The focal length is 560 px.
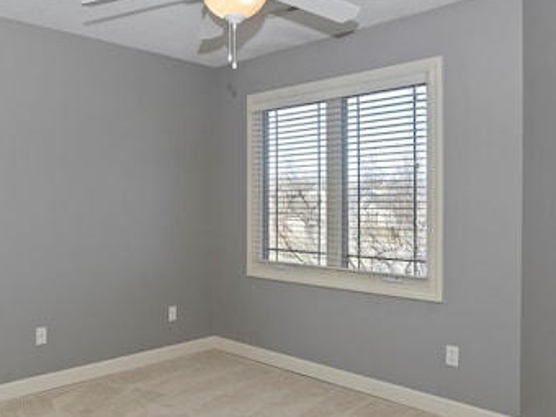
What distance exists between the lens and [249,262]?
4668 millimetres

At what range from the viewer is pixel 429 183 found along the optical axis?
365 centimetres

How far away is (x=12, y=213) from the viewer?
140 inches

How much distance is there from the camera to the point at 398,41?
3.79m

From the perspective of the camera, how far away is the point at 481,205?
3457 millimetres

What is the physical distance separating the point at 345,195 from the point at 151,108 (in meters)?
1.69

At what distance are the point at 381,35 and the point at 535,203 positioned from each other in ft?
4.92

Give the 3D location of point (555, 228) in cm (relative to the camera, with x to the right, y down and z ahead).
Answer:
(136, 10, 297)

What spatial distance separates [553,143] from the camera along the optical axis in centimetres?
298

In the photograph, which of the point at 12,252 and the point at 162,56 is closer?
the point at 12,252

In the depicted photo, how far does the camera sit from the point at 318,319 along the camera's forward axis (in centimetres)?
421

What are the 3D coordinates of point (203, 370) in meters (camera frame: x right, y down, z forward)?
(-0.58, 1.25, 4.30)

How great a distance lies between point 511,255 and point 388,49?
153 centimetres

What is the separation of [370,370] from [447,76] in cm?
199

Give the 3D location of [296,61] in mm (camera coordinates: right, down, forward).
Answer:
(131, -1132, 4355)

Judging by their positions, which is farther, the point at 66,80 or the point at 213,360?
the point at 213,360

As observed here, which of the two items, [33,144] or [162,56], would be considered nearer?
[33,144]

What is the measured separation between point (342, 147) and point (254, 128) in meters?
0.86

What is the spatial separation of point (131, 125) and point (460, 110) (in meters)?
2.36

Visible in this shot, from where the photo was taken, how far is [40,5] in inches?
130

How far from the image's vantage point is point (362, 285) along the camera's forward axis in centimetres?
396
